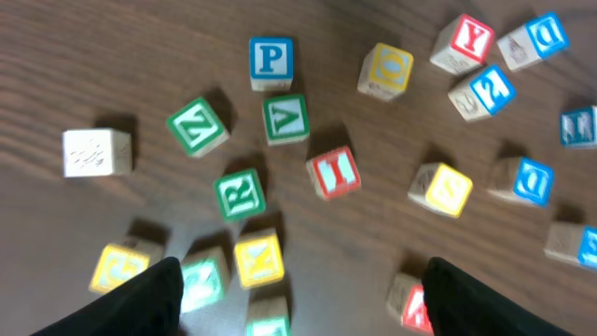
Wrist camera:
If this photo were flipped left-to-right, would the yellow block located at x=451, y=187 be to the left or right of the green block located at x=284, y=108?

left

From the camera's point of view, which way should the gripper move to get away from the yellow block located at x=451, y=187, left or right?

left

